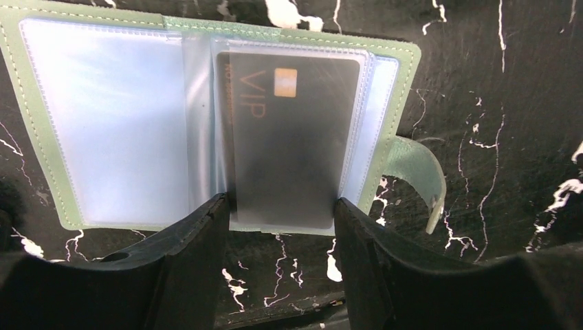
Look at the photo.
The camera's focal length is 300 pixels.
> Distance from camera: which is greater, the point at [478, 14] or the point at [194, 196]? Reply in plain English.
My answer is the point at [194, 196].
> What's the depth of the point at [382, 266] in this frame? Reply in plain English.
Depth: 7.5 centimeters.
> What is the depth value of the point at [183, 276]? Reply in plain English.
8.0 centimeters or so.
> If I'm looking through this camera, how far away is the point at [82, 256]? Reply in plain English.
The camera is 16.8 centimeters from the point at [82, 256].
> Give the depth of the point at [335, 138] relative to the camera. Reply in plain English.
That's 13.0 centimeters.
